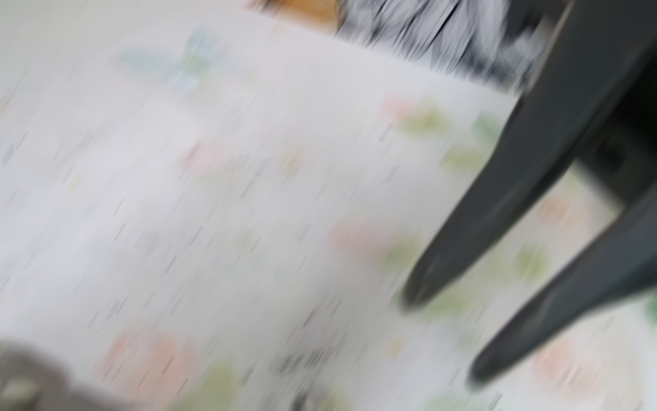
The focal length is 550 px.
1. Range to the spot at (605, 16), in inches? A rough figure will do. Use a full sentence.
The picture puts the spot at (605, 16) at a depth of 4 in.
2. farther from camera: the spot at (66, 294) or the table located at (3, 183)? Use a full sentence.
In terms of distance to the camera, between the spot at (66, 294) and the table located at (3, 183) the larger belongs to the table located at (3, 183).
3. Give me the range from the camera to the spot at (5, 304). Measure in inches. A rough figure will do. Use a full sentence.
Along the camera's viewing axis, the spot at (5, 304) is 11 in out.
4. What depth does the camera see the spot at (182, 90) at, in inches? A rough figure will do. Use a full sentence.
The estimated depth of the spot at (182, 90) from the camera is 19 in.
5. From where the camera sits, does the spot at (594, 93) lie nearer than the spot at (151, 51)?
yes
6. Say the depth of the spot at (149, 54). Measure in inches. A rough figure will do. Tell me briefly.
The spot at (149, 54) sits 20 in from the camera.
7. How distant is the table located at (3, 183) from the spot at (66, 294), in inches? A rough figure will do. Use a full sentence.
The direct distance between the spot at (66, 294) and the table located at (3, 183) works out to 4 in.
